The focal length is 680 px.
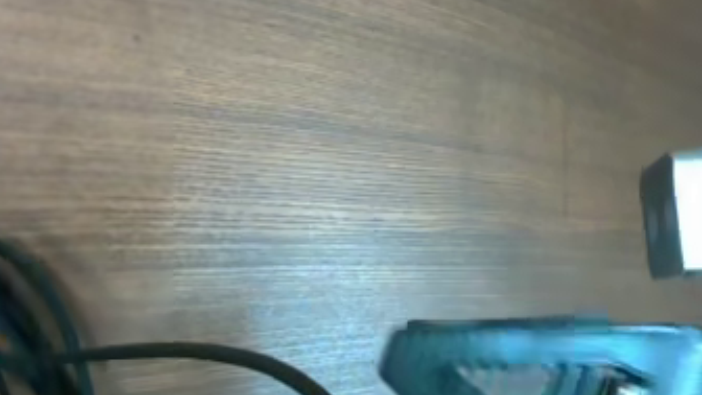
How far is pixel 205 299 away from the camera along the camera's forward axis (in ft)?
0.993

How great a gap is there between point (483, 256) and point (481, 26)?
150mm

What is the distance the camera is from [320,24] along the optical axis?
1.192 ft

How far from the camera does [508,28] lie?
46.4cm

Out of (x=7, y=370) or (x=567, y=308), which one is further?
(x=567, y=308)

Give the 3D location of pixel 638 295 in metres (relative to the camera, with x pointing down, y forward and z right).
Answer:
(0.079, 0.530, 0.230)

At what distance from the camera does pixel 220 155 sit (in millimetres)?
317

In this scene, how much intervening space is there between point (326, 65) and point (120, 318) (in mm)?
166

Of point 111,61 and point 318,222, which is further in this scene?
point 318,222

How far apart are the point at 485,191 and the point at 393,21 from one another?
11.9 centimetres

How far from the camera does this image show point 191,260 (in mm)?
301

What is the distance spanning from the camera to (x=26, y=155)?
265mm

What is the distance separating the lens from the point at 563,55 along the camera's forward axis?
0.501m

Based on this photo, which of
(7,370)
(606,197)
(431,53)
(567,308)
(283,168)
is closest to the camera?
(7,370)

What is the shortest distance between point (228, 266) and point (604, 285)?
0.314 metres

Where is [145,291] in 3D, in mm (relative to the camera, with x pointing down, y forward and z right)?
(40, 287, -86)

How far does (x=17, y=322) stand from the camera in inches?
10.03

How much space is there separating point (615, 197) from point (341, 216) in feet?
0.891

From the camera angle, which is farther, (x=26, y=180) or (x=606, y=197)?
(x=606, y=197)

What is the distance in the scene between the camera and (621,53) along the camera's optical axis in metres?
0.556

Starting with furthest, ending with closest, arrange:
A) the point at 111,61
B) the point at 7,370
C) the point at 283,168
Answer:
the point at 283,168 > the point at 111,61 > the point at 7,370

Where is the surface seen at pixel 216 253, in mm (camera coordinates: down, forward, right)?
(26, 309, -61)

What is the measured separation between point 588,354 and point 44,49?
232 mm
